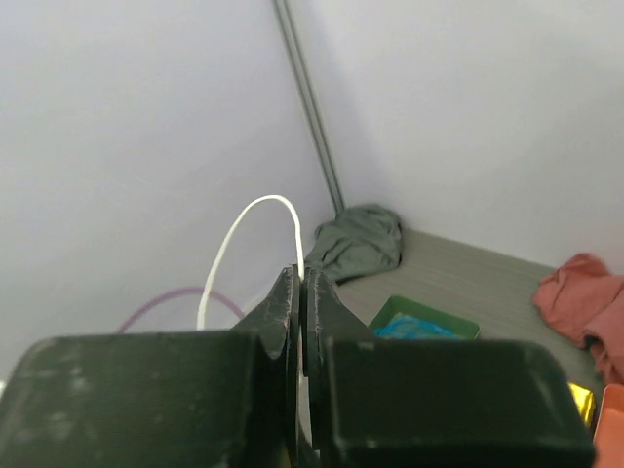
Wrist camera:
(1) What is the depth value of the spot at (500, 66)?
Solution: 622 millimeters.
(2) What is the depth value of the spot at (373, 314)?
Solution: 815 millimeters.
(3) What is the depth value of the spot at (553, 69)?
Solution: 573 millimeters.
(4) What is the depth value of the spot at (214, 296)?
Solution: 925 millimeters.
